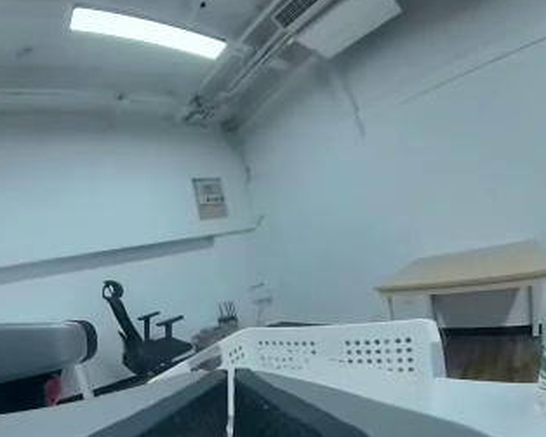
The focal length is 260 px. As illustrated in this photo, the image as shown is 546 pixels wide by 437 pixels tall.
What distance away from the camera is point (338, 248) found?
300.1 cm

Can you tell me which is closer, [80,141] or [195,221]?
[80,141]

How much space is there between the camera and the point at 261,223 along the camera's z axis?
379.5 cm

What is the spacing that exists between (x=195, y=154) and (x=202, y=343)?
2440 millimetres

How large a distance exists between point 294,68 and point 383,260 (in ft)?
7.786

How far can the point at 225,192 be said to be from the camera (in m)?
3.611

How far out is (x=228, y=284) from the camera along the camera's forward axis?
133.18 inches

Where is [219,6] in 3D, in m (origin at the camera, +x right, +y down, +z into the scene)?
(-0.444, -2.107, 2.221)

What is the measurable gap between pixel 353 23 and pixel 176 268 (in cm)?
315.2

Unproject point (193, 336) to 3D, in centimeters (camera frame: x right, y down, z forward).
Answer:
(-93.1, 143.2, 288.7)

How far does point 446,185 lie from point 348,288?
146.8 cm

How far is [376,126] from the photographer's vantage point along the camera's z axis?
8.461 feet

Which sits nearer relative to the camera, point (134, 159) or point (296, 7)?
point (296, 7)

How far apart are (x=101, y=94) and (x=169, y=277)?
2.171 meters

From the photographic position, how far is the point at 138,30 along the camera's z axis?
1.571 m

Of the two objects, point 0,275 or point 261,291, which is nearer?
point 0,275

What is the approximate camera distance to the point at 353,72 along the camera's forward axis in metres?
2.652

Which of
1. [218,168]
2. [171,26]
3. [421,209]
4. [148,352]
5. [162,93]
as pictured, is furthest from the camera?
[218,168]

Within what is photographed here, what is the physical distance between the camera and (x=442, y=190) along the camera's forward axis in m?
2.221

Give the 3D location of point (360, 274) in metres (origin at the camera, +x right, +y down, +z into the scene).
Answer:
(0.968, 0.593, 2.828)

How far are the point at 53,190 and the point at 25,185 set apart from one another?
0.297 m

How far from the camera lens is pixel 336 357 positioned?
0.422m

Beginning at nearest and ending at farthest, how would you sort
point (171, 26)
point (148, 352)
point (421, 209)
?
1. point (171, 26)
2. point (148, 352)
3. point (421, 209)
